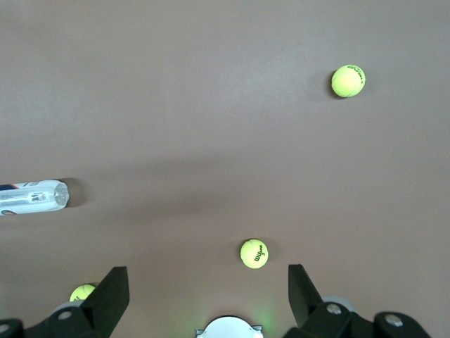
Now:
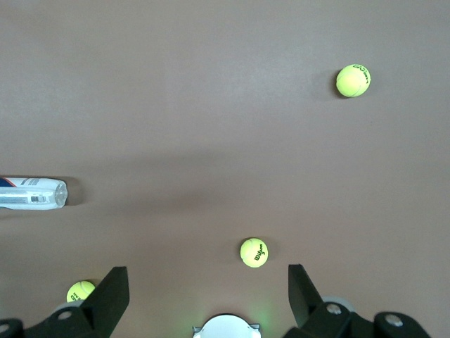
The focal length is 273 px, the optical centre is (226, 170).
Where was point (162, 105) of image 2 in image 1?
[160, 110]
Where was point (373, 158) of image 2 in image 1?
[371, 157]
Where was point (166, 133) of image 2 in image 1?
[165, 136]
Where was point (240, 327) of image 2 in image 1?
[241, 328]
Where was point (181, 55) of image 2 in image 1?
[178, 60]
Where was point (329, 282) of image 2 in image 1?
[330, 282]
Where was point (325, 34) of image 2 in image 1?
[319, 36]
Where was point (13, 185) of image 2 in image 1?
[15, 187]
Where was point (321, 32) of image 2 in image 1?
[315, 34]
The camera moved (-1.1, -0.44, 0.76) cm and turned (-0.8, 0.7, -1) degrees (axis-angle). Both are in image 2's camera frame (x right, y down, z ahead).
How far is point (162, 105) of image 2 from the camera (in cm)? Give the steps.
Match in image 1: (160, 110)
Lens distortion: small
Without the rotation = (160, 110) rotated by (0.8, -0.7, 1) degrees = (157, 105)
Parallax in x = 157 − 162 = -5 px, too small to triangulate
Depth ≈ 62.6 cm
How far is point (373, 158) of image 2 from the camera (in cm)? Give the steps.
Match in image 1: (371, 157)
Lens distortion: small
Without the rotation = (371, 157) rotated by (0.8, -0.7, 1) degrees = (367, 156)
Parallax in x = 367 − 373 = -6 px, too small to triangulate
Depth ≈ 64.6 cm
